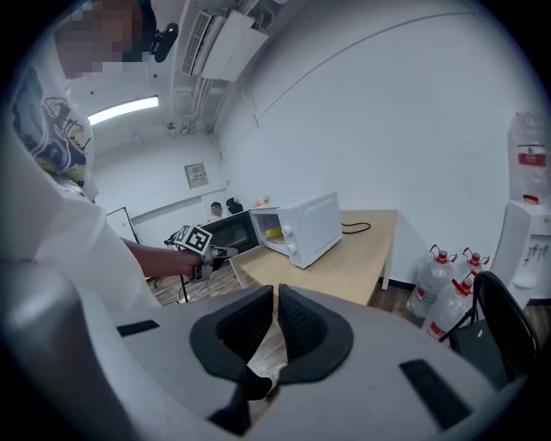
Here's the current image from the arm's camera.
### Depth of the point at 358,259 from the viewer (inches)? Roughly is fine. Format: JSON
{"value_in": 17}

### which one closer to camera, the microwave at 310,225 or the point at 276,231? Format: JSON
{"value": "microwave at 310,225"}

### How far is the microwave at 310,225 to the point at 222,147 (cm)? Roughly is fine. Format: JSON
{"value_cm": 328}

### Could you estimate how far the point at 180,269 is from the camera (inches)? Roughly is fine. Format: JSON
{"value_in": 11}

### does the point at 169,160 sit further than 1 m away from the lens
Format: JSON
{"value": true}

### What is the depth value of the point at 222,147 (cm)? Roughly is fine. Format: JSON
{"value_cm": 280}

